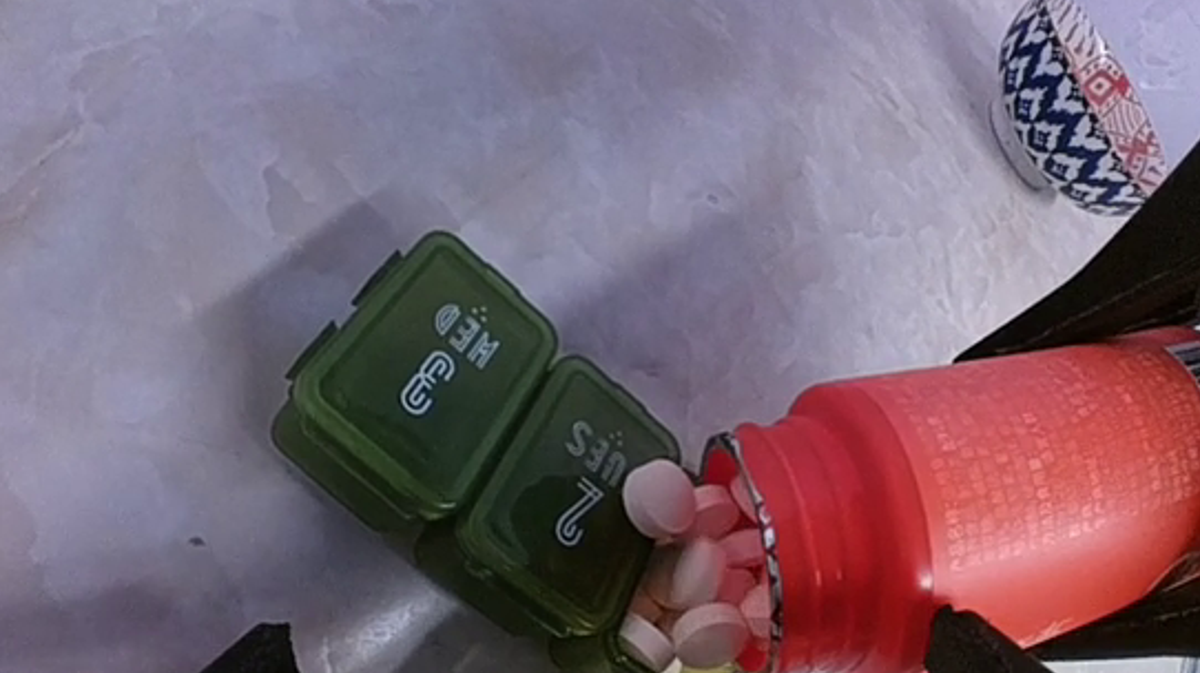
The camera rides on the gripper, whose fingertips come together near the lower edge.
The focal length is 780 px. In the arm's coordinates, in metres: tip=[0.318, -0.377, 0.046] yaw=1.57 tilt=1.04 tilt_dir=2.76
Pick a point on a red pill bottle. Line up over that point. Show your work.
Red pill bottle: at (1037, 490)
Going straight down, the gripper lands at: (494, 665)
Offset right in the image ≈ 0.048 m
Offset up in the image ≈ 0.019 m
Image right, in the arm's axes = (cos(yaw), sin(yaw)) = (cos(1.57), sin(1.57)) = (0.001, 1.000)
Image up, in the arm's axes = (-sin(yaw), cos(yaw)) = (-1.000, 0.001)
Move = offset right * image right + offset up * image up = 0.048 * (0.001, 1.000) + 0.019 * (-1.000, 0.001) = (-0.019, 0.048) m
New position = tip + move = (0.318, -0.377) + (-0.019, 0.048) = (0.299, -0.329) m
Length of the move = sqrt((-0.019)^2 + 0.048^2) = 0.052 m
Lined up already (within 0.02 m)? 0.052 >= 0.02, so no
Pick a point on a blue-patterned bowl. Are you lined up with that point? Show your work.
Blue-patterned bowl: at (1072, 125)
Going straight down, the gripper lands at: (494, 665)
Offset right in the image ≈ 0.215 m
Offset up in the image ≈ 0.176 m
Image right, in the arm's axes = (cos(yaw), sin(yaw)) = (cos(1.57), sin(1.57)) = (0.001, 1.000)
Image up, in the arm's axes = (-sin(yaw), cos(yaw)) = (-1.000, 0.001)
Move = offset right * image right + offset up * image up = 0.215 * (0.001, 1.000) + 0.176 * (-1.000, 0.001) = (-0.176, 0.215) m
New position = tip + move = (0.318, -0.377) + (-0.176, 0.215) = (0.142, -0.162) m
Length of the move = sqrt((-0.176)^2 + 0.215^2) = 0.278 m
Lined up (within 0.02 m)? 0.278 >= 0.02, so no
